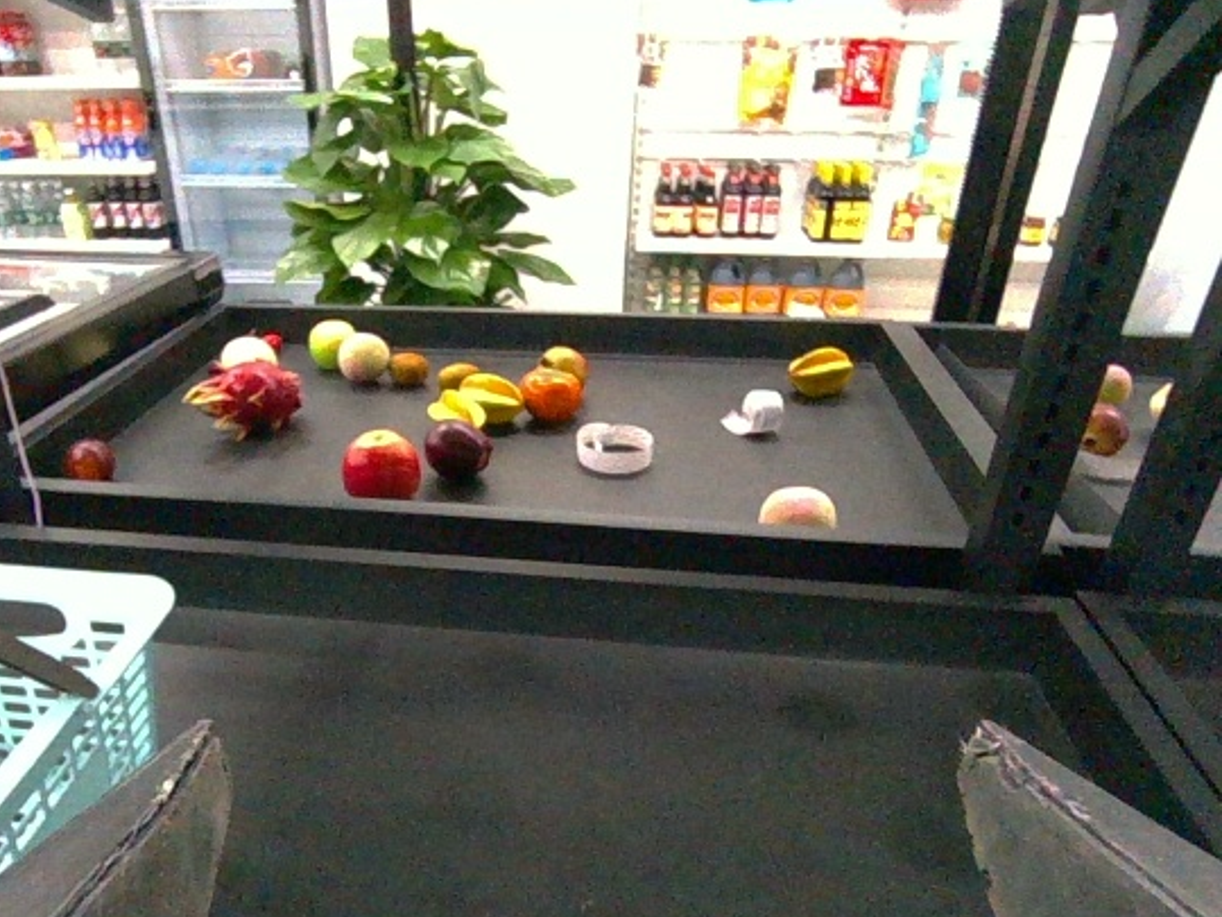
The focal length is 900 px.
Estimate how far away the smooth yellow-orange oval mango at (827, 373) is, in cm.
133.6
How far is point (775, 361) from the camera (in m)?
1.481
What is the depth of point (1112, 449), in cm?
117.6
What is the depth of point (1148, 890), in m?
0.072
